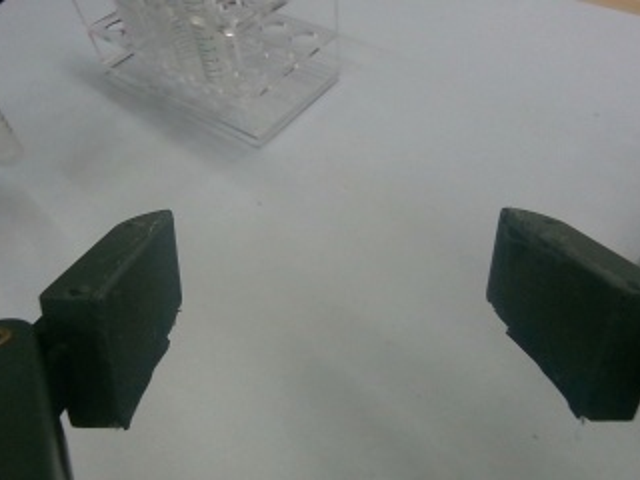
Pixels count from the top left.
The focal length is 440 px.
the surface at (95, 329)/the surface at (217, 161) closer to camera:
surface at (95, 329)
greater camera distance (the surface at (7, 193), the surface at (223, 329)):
surface at (7, 193)
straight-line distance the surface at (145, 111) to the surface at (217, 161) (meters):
0.075
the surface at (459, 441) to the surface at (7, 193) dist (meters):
0.265
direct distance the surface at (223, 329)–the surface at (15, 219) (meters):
0.141
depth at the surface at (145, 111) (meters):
0.280
